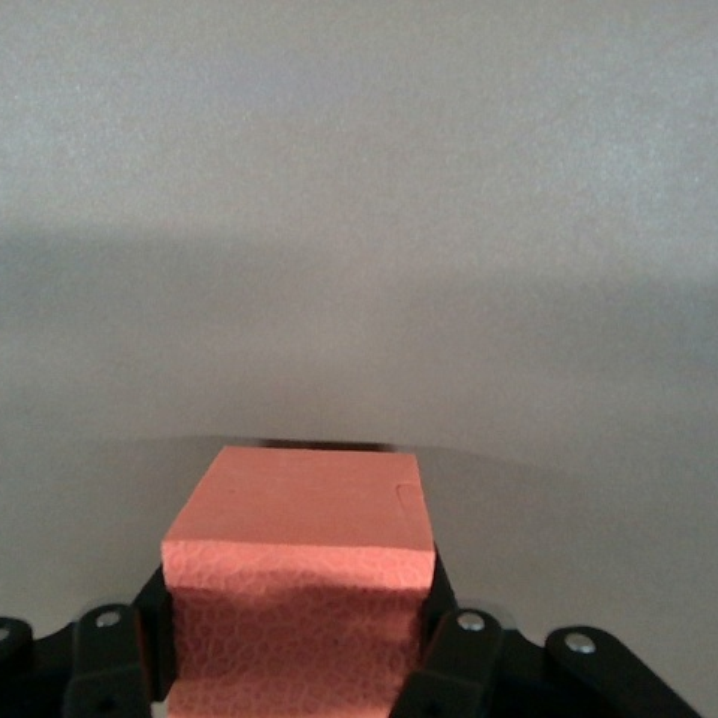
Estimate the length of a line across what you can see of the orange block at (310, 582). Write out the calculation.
True size ≈ 5.8 cm
Edges: (166, 582), (430, 582)
Size in pixels = 430 − 166 = 264 px
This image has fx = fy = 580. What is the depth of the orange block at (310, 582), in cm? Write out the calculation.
Depth = focal length × true size / size in pixels = 580 × 5.8 / 264 = 12.7 cm
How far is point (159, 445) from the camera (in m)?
0.196
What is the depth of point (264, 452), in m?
0.177
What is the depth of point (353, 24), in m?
0.162
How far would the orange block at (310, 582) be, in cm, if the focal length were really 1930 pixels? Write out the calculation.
Depth = focal length × true size / size in pixels = 1930 × 5.8 / 264 = 42.4 cm
